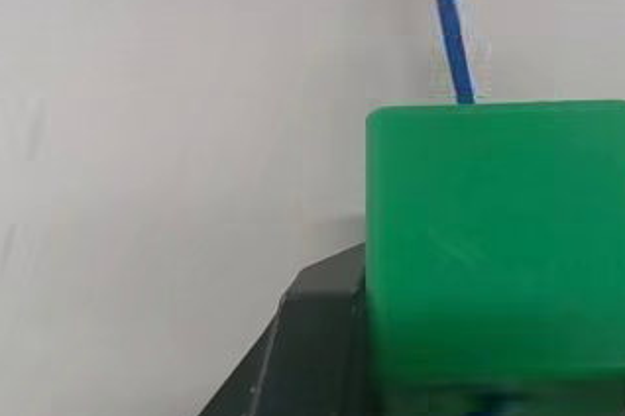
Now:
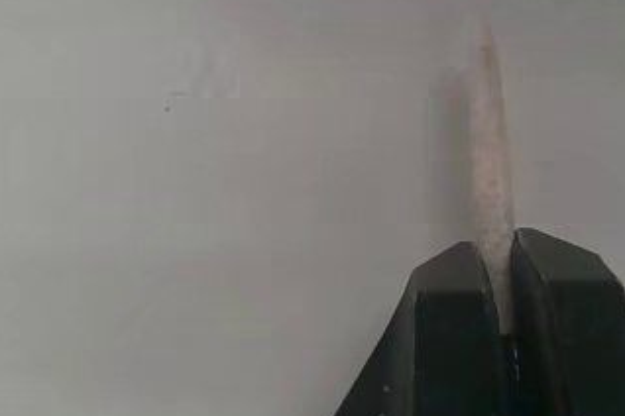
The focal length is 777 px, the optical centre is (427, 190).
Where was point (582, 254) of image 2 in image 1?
on the gripper
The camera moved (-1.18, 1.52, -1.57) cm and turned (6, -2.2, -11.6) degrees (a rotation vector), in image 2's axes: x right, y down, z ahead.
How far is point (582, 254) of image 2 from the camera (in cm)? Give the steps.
In image 1: it moves with the camera, so can't triangulate
Depth by eye ~ 8.5 cm
